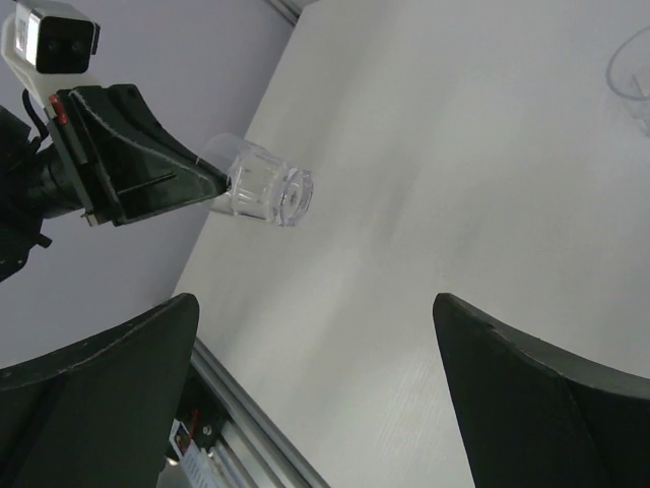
How far does the camera sit from the surface at (433, 450)?
Judging by eye, the surface at (433, 450) is 14.0 inches from the camera.
depth check: the surface at (643, 389) beyond the surface at (535, 243)? Return a boolean.
false
How far back from the lens is the surface at (400, 43)?
The surface at (400, 43) is at a depth of 22.9 inches.
